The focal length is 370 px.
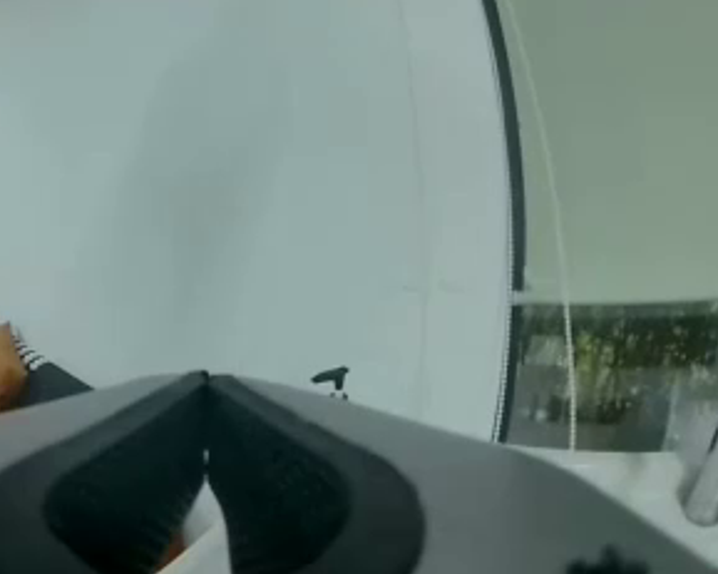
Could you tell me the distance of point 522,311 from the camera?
0.488 metres

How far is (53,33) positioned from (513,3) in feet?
3.658

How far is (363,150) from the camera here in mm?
459

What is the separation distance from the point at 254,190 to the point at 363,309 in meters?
0.230

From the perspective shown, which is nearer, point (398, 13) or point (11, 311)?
point (398, 13)

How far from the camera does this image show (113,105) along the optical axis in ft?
1.942

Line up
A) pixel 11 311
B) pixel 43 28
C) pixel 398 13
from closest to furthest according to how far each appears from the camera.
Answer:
pixel 398 13, pixel 43 28, pixel 11 311

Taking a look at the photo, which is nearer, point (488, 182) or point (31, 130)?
point (488, 182)

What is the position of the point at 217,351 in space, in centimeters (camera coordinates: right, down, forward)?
(-23.1, 11.8, 61.7)

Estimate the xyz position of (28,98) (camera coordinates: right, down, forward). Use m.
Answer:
(-0.966, -0.538, 0.719)

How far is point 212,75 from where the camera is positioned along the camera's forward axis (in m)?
0.502

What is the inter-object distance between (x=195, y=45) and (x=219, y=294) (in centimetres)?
43.3

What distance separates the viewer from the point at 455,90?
410mm

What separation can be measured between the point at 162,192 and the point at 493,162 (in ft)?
1.737

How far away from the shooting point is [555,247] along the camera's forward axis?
1.652 feet

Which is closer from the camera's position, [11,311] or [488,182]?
[488,182]

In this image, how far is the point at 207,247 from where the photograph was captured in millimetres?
579

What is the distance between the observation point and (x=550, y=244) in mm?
504

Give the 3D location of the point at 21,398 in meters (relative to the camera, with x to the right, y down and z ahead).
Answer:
(-0.932, 0.403, 0.819)

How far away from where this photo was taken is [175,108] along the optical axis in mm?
539

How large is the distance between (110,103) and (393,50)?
600 millimetres

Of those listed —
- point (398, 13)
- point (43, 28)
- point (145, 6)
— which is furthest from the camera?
point (43, 28)

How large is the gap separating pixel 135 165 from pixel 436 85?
558 millimetres
